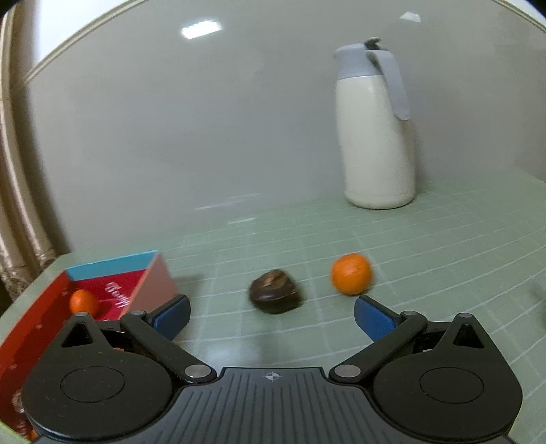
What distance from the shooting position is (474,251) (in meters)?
0.226

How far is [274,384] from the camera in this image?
56mm

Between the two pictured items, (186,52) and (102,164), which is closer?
(186,52)

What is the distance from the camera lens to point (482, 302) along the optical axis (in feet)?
0.540

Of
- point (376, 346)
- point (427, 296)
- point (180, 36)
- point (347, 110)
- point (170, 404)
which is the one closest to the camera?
point (170, 404)

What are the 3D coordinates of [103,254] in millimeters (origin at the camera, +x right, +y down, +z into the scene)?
(-347, 38, 442)

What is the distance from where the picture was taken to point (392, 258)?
260mm

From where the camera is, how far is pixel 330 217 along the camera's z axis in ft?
1.278

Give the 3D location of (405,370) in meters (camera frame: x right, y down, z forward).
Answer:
(0.037, 0.037, 0.056)

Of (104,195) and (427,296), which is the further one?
(104,195)

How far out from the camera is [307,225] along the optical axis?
37.8 centimetres

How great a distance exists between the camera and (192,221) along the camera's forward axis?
20.54 inches

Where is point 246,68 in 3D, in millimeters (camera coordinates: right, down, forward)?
(-48, -308, 398)

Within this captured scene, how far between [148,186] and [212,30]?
347mm

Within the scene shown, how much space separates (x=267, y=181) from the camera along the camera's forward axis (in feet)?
1.598

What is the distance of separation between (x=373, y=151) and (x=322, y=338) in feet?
0.892

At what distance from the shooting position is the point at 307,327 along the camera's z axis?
0.664 ft

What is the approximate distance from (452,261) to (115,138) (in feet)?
2.034

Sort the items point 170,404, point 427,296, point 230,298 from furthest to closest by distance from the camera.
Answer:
point 230,298
point 427,296
point 170,404

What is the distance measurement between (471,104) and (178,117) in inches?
25.39

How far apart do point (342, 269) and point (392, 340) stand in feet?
0.467

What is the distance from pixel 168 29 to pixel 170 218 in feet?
1.343

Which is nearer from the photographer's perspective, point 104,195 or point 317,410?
point 317,410
